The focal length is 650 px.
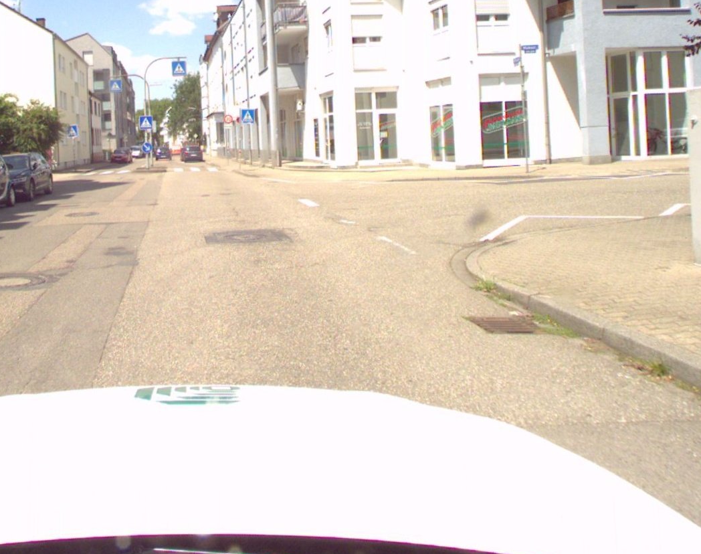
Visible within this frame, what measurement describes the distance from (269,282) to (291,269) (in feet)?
2.39

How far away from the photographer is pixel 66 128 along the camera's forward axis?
39333mm

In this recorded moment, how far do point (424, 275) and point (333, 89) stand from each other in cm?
2143

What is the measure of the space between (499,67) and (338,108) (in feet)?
20.5

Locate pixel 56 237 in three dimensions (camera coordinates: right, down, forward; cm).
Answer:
(-489, -53, 1020)

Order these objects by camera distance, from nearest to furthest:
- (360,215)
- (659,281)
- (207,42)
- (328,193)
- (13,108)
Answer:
(659,281), (360,215), (328,193), (13,108), (207,42)

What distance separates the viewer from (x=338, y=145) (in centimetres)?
2743

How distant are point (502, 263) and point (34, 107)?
40.8 metres

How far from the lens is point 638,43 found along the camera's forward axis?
23869mm

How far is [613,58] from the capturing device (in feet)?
82.8

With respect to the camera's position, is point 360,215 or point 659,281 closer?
point 659,281

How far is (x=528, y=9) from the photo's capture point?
954 inches

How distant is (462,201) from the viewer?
14.2 metres

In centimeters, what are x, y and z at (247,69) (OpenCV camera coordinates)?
(-626, -1260, 3919)

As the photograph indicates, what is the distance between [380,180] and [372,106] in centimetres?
702

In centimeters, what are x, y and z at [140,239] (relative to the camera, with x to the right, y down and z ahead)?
(-329, -50, 994)

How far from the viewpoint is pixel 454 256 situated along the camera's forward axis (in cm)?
877

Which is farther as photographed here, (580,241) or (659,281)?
(580,241)

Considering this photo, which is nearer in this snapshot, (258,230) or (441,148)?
(258,230)

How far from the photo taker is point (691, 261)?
24.5ft

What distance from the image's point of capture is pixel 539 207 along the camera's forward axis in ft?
43.0

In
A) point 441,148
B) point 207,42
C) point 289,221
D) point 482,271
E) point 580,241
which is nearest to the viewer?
point 482,271

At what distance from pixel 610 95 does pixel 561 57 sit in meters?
2.35
